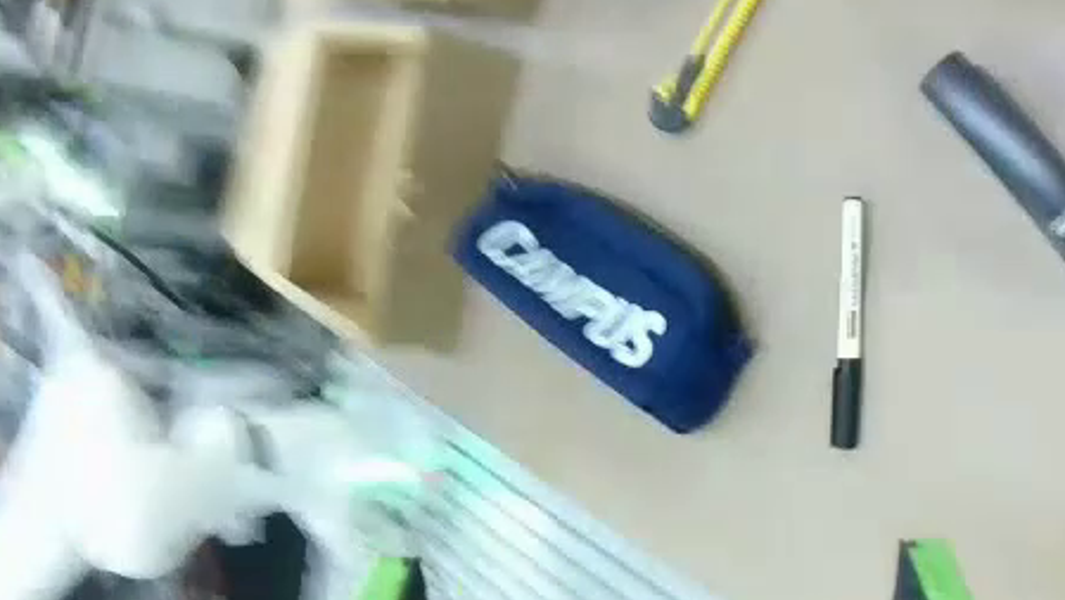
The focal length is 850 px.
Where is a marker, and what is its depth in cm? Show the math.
Location: (855, 216)
Endpoints: (843, 449), (855, 198)
Span in pixels = sqrt((855 - 843)^2 + (449 - 198)^2) = 251 px
True span: about 13.8 cm
Distance from the camera = focal length * true span / span in pixels = 850 * 13.8 / 251 = 46.7 cm
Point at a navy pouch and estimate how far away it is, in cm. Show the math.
Location: (606, 288)
Endpoints: (564, 352), (654, 230)
Span in pixels = sqrt((654 - 564)^2 + (352 - 230)^2) = 152 px
True span: about 9.6 cm
Distance from the camera = focal length * true span / span in pixels = 850 * 9.6 / 152 = 53.7 cm
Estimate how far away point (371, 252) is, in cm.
79.5
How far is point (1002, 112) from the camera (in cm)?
35.7
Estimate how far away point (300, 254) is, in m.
0.757
